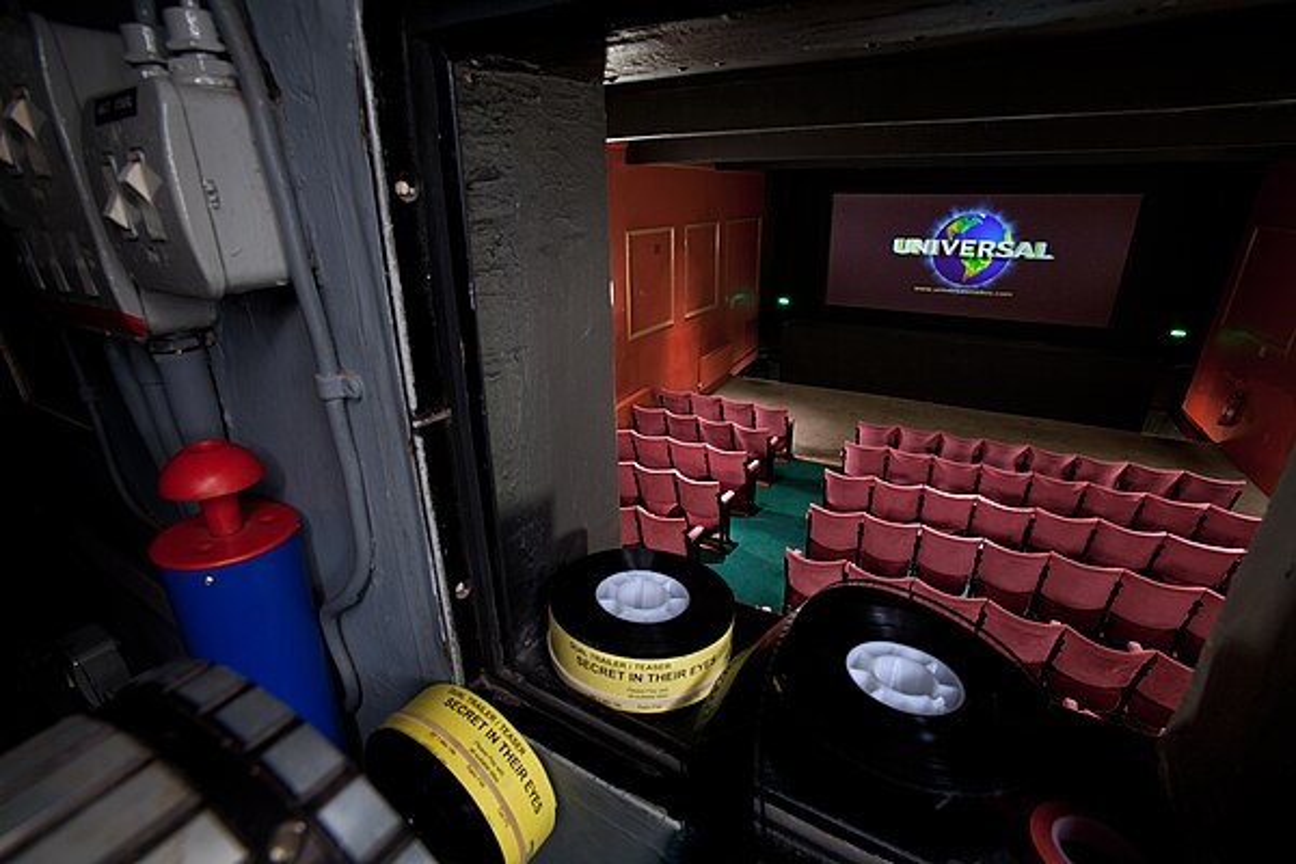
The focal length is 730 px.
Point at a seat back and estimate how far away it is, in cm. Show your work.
Pixel: (1094, 672)
Opposite edges: (1044, 668), (1137, 679)
Size in the image = √((1137 − 1044)² + (679 − 668)²) = 94 px
True size ≈ 50.5 cm
Distance from the camera = focal length × true size ÷ size in the image = 730 × 50.5 ÷ 94 = 392.2 cm
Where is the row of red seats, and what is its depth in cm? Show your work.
Pixel: (1031, 584)
Opposite edges: (806, 545), (1212, 618)
Size in the image = √((1212 − 806)² + (618 − 545)²) = 413 px
True size ≈ 265.3 cm
Distance from the camera = focal length × true size ÷ size in the image = 730 × 265.3 ÷ 413 = 468.9 cm
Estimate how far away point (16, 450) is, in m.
3.342
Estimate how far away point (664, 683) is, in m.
1.752
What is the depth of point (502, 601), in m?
1.939
